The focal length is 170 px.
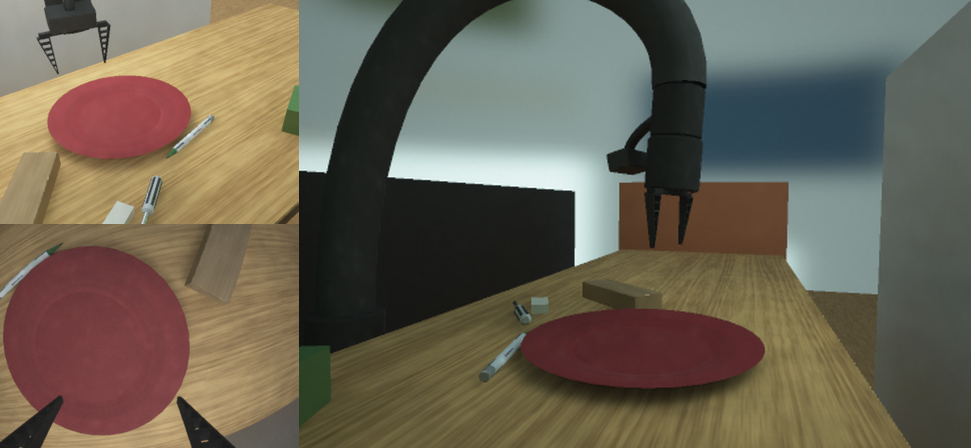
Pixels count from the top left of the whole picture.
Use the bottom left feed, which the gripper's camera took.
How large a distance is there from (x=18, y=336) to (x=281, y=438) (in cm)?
80.4

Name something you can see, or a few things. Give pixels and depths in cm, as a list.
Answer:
- pen [24, 272]: 17.1 cm
- plate [96, 339]: 20.1 cm
- block [221, 250]: 16.9 cm

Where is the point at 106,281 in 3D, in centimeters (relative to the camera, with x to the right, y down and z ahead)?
(-5.0, -6.4, 18.5)

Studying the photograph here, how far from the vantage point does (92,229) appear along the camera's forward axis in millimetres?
179

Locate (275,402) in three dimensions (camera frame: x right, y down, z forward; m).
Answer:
(0.256, 0.126, 0.251)

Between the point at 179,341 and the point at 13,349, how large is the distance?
233mm

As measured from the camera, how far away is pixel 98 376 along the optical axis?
0.209 m

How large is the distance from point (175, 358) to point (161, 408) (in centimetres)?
7.3

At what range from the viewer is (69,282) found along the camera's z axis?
0.595 ft

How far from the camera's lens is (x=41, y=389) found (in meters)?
0.201

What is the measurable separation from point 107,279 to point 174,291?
0.082 m

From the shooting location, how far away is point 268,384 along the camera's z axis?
240mm

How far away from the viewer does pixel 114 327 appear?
20.0cm

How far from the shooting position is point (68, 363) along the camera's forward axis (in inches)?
8.01

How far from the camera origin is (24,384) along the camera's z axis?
194 mm
